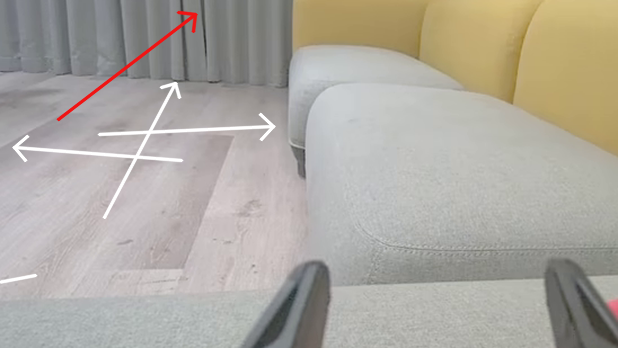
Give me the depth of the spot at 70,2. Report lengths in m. 3.51
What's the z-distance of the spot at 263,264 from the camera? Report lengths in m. 1.25
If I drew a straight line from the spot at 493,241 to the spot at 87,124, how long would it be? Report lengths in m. 2.18
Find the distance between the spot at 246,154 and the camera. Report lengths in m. 2.10
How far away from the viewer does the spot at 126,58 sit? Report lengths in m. 3.61
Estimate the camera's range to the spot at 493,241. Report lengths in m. 0.58
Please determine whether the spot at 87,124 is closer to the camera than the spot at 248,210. no
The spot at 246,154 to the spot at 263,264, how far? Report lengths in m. 0.90
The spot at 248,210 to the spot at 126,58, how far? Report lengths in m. 2.35
